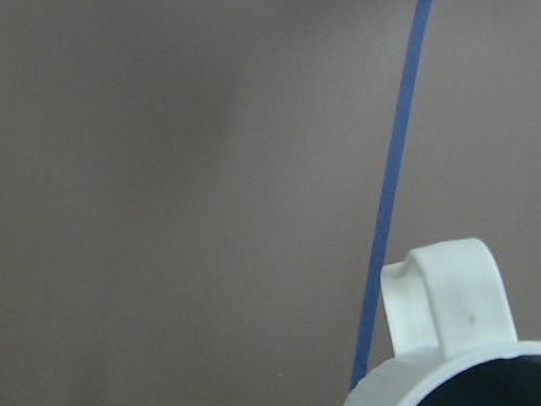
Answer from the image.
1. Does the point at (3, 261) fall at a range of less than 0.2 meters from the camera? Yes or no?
no
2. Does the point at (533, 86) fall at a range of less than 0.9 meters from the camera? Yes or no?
yes
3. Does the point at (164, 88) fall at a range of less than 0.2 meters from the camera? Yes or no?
no
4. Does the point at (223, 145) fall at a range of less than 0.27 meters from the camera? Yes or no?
no
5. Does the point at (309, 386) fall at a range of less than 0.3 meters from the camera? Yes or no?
no
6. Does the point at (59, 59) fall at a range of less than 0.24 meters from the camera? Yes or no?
no
